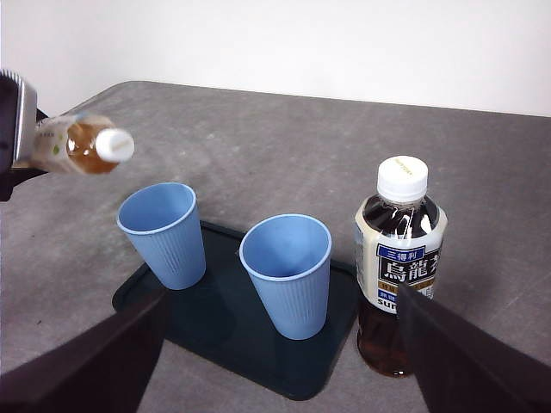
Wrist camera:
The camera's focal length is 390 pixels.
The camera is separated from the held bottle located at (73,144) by 27.5 cm.
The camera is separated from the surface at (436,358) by 9.5 cm.
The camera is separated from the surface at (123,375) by 9.4 cm.
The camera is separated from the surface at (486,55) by 62.4 cm.
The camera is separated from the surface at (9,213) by 62.6 cm.
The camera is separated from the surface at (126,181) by 65.6 cm.
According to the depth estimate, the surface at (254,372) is 36.8 cm from the camera.
